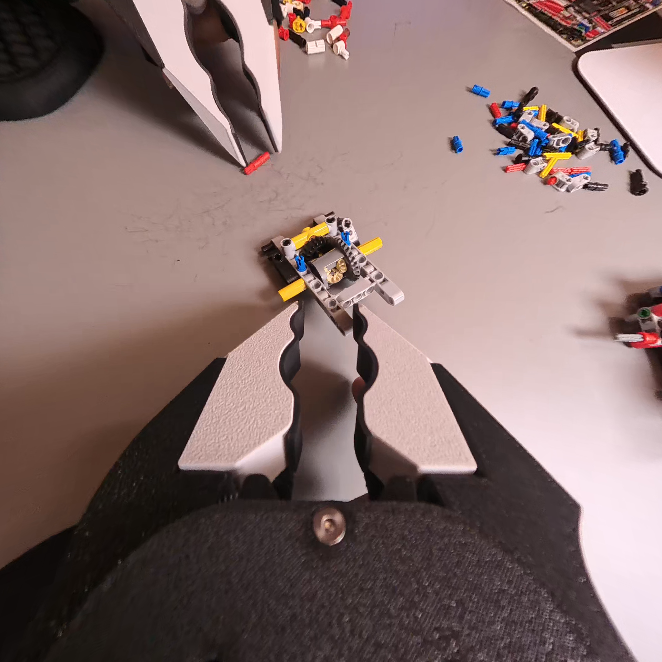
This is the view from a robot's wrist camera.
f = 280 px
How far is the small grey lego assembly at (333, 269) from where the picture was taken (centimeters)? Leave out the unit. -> 16.7
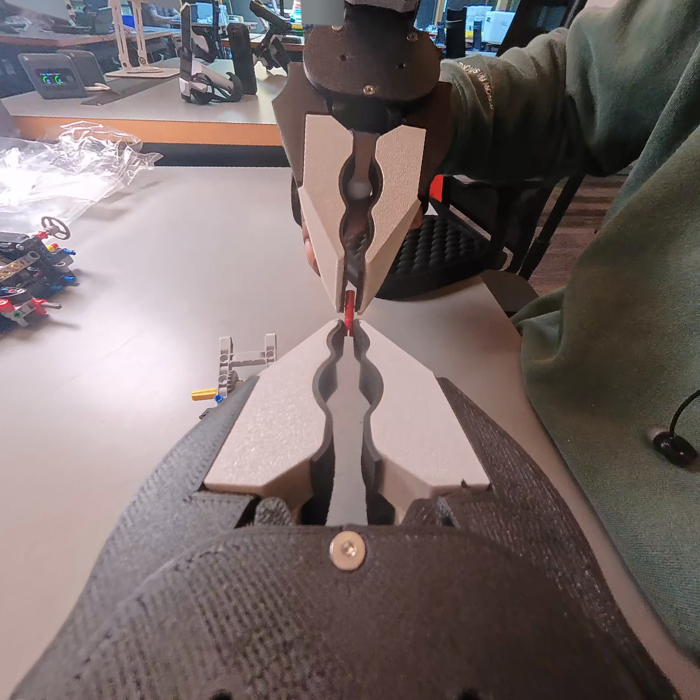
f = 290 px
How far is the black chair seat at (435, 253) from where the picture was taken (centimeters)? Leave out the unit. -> 32.5
